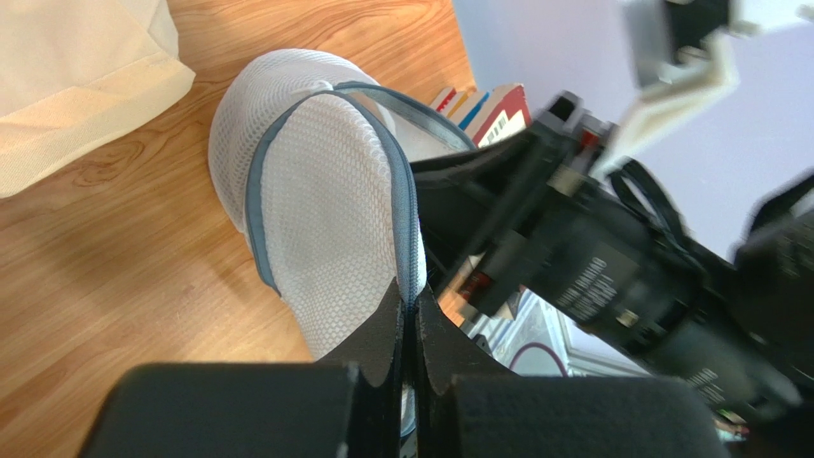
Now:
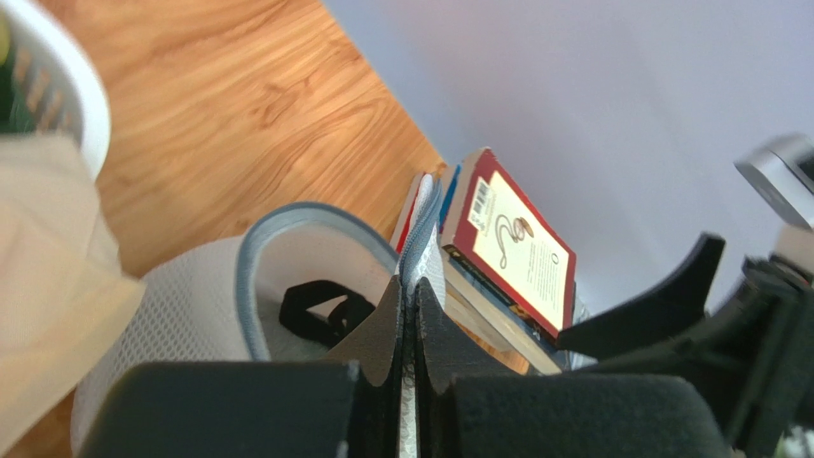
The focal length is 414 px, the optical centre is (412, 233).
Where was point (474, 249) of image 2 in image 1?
hidden
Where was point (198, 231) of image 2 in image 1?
[230, 64]
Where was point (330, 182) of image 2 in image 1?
[364, 63]
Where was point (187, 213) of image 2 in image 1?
[225, 43]
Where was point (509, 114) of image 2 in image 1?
[553, 61]
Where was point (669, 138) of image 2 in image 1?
[690, 139]
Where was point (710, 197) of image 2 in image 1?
[701, 207]
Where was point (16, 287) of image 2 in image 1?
[84, 41]
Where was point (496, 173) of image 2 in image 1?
[519, 112]
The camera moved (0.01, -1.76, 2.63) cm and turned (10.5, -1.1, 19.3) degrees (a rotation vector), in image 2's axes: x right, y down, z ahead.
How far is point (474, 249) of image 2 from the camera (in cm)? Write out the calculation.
Match in image 1: hidden, so can't triangulate
Depth by eye ≈ 37.5 cm
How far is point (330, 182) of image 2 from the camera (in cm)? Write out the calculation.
Match in image 1: (364, 63)
Lens distortion: small
With the camera's turn undone = (364, 63) rotated by (-10.5, 1.1, -19.3) degrees = (336, 168)
Shift in y = 168 - 182 = -14 px
Pixels from centre = 168 - 233 = -65 px
Depth = (focal length * move down - pixels from centre * move ahead) / shift = (414 * (-1.76) - (-65) * 2.63) / (-14) = (-728.64 - (-170.95)) / (-14) = -557.69 / (-14) = 39.8 cm
